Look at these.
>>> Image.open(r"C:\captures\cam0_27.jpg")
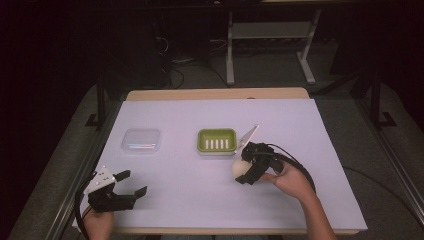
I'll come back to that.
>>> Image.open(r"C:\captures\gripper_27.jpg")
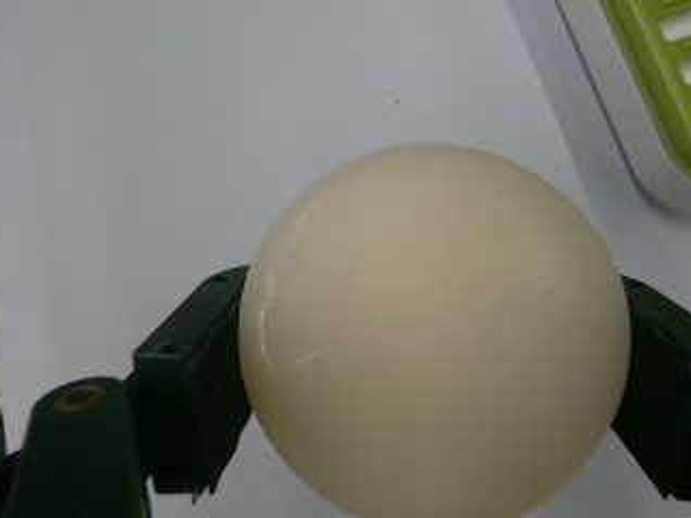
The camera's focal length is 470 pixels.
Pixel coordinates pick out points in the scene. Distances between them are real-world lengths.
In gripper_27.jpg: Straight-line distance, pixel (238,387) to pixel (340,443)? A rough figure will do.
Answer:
0.02 metres
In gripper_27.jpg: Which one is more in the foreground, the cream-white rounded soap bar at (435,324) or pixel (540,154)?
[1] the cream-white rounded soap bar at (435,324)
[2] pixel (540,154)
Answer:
[1] the cream-white rounded soap bar at (435,324)
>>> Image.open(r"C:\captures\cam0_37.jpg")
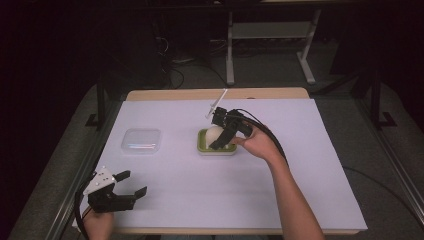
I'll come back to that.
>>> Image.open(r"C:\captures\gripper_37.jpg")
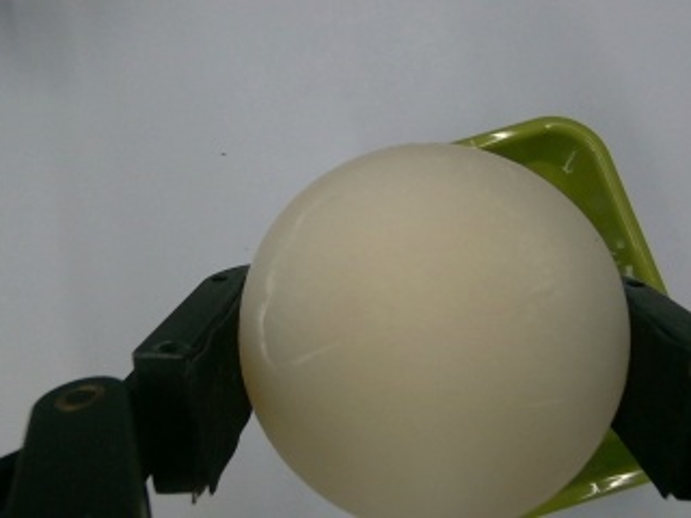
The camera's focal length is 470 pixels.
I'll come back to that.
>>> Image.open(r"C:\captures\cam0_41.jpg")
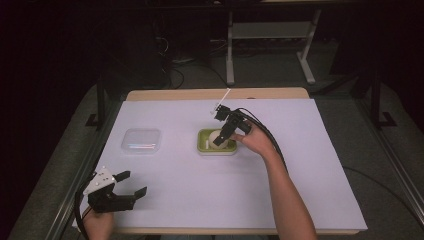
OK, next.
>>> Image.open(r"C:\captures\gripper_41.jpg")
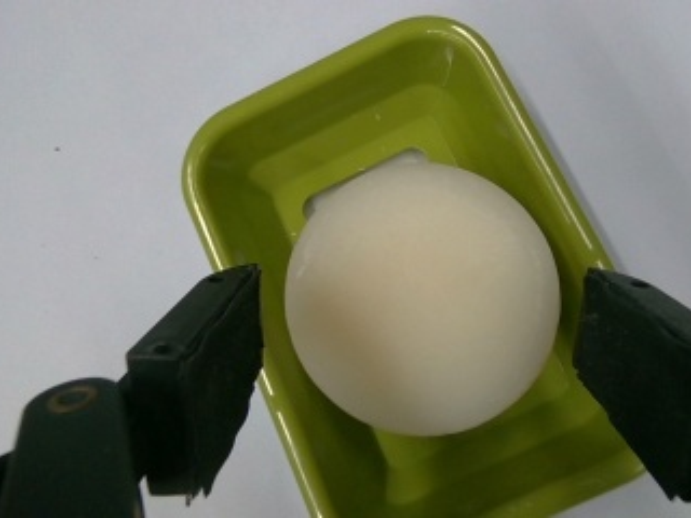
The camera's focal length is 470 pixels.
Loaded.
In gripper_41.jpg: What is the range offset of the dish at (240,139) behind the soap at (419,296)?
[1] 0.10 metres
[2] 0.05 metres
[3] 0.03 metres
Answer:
[3] 0.03 metres
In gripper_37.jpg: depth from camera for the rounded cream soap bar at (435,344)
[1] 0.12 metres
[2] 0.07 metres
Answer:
[2] 0.07 metres
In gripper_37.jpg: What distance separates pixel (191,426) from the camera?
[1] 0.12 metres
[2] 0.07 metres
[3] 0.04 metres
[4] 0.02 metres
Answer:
[2] 0.07 metres
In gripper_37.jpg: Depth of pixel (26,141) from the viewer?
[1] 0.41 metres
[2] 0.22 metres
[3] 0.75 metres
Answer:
[2] 0.22 metres
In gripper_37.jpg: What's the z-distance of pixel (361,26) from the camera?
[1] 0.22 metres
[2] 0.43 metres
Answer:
[1] 0.22 metres
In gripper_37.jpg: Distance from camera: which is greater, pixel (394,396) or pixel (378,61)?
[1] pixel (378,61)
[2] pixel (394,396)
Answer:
[1] pixel (378,61)
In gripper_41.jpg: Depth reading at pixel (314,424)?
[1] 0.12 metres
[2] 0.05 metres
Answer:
[1] 0.12 metres
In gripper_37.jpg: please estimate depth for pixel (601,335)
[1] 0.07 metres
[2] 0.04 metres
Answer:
[1] 0.07 metres
